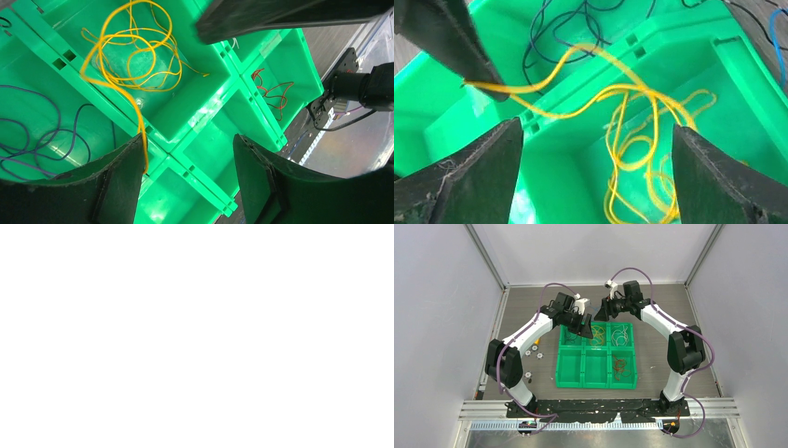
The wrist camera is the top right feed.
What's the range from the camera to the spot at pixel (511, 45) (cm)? 36.7 cm
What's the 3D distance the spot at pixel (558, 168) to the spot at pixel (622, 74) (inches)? 4.2 in
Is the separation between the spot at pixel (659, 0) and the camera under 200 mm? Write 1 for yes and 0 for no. 0
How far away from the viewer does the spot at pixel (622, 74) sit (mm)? 247 mm
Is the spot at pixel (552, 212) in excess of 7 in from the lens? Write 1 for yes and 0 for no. 1
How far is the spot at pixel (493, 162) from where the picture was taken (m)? 0.115 m
